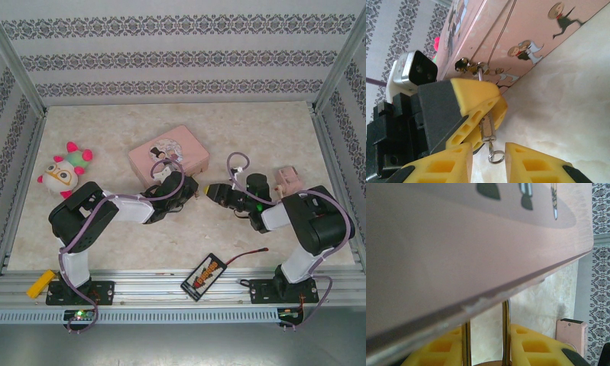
depth of point (544, 333)
Use m.
Approx. 0.287 m
How much distance lies between point (540, 286) and the padlock at (506, 333), point to point? Use m.
Approx. 0.210 m
Is point (535, 335) more distant from the camera than 0.13 m? True or false?
False
i need the depth for the padlock at (506, 333)
Use m.
Approx. 0.078 m
Which sits closer to the camera, point (491, 322) or point (582, 332), in this frame?
Point (491, 322)
